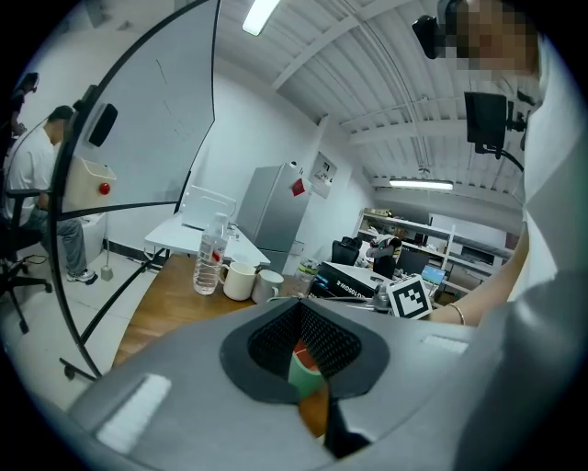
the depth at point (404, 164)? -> Roughly 234.4 cm.
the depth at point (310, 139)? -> Roughly 198.0 cm.
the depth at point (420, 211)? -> Roughly 289.6 cm.
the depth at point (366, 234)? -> Roughly 318.5 cm.
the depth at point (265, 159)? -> Roughly 168.4 cm.
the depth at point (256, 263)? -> Roughly 48.5 cm.
